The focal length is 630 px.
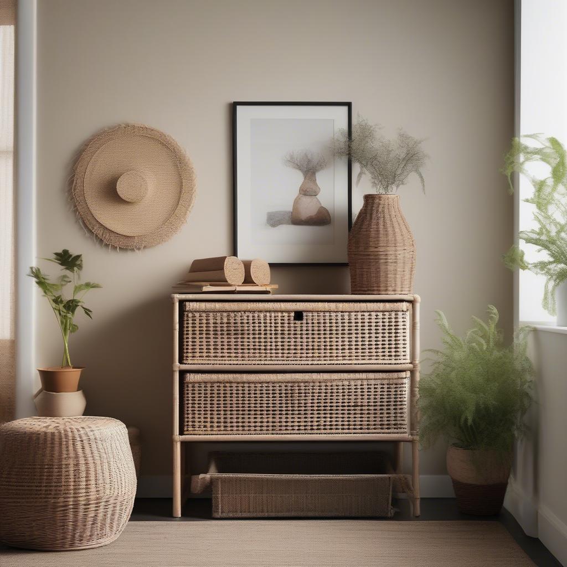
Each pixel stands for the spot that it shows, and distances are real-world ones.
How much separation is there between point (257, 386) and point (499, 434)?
1016 millimetres

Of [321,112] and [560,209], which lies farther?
[321,112]

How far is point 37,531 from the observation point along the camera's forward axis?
7.30 feet

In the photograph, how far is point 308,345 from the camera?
264cm

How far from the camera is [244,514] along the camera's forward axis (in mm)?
2643

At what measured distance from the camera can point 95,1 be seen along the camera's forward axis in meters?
3.00

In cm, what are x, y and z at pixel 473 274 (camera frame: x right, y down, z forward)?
(92, -4, 304)

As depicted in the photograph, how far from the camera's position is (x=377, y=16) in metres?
3.02

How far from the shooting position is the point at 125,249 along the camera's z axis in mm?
3016

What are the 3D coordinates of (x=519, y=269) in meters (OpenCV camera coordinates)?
(1.09, -0.06, 2.90)

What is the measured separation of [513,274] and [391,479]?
115 centimetres

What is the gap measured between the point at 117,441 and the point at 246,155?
1441 millimetres

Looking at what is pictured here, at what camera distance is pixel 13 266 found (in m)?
3.02

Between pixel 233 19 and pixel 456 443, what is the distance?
2.23 metres

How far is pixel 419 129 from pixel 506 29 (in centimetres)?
63

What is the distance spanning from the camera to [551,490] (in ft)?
7.75

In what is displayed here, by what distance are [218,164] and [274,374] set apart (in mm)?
1064

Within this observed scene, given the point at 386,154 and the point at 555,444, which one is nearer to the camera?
the point at 555,444

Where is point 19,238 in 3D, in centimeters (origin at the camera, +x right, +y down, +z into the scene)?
(-126, -22, 299)

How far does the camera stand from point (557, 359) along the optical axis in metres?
2.32
